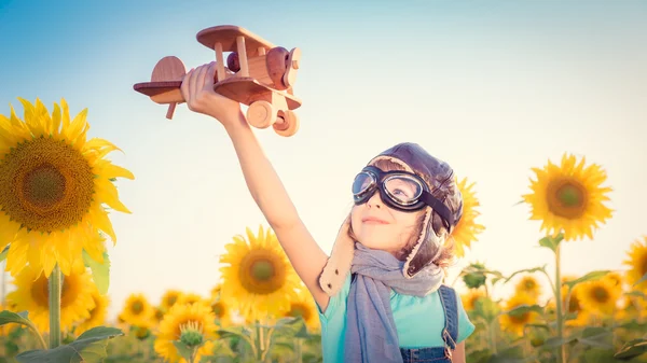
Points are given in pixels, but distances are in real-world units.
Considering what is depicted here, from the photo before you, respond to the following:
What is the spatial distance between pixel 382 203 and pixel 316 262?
42 centimetres

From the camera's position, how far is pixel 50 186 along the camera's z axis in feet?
9.09

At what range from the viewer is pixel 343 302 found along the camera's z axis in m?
2.89

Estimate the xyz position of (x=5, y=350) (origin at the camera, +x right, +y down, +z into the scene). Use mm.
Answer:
(-3137, 1672, 5977)

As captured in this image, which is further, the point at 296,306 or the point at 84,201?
the point at 296,306

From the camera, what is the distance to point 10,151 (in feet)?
9.07

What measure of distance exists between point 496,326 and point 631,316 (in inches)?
66.7

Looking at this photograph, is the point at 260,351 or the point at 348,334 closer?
the point at 348,334

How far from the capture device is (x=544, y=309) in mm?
4480

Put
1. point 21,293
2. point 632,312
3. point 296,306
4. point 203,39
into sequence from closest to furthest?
1. point 203,39
2. point 21,293
3. point 296,306
4. point 632,312

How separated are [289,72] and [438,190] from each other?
1.01m

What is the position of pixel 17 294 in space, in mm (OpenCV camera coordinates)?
(-2207, 817, 4367)

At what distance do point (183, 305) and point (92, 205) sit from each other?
2.88 meters

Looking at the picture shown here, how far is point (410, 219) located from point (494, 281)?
7.54 feet

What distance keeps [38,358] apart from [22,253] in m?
0.64

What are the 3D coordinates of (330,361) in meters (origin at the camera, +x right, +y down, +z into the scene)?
(0.03, 0.85, 2.84)

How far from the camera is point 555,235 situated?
4730 millimetres

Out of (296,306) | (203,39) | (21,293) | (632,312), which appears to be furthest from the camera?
(632,312)

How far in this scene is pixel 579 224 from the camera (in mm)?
5137

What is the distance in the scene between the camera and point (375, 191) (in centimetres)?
291

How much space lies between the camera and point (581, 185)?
5.25 meters

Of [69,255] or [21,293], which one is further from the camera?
[21,293]

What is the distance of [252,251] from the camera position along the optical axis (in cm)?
490
